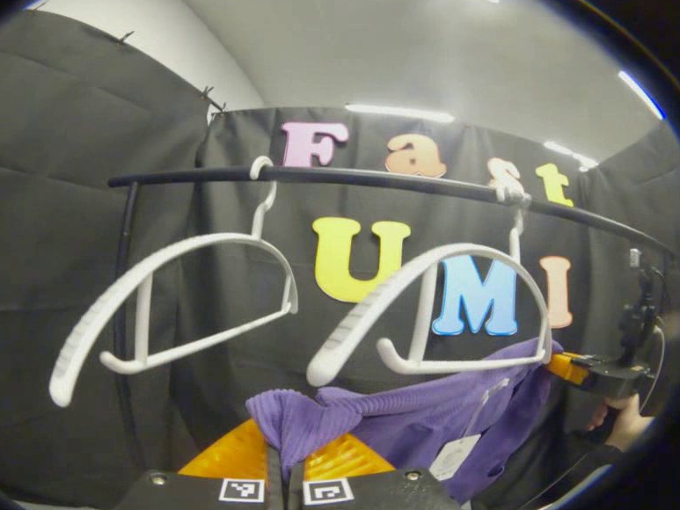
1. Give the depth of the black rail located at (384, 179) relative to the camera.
10.5 in
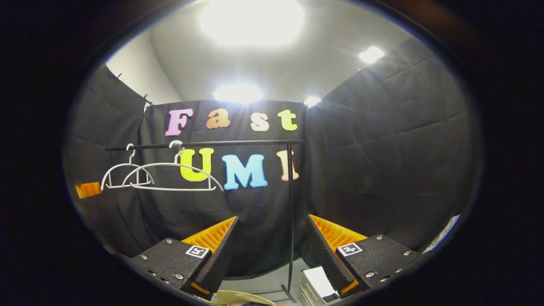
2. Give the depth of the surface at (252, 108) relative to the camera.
49.6 in
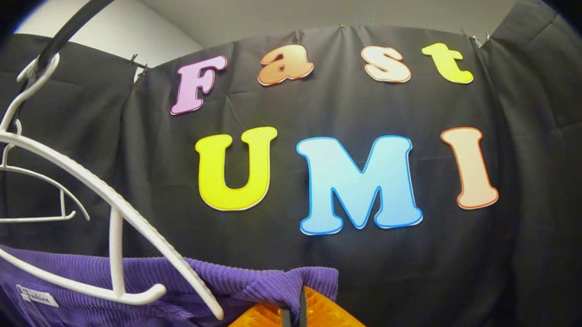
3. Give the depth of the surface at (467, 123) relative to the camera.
22.4 in
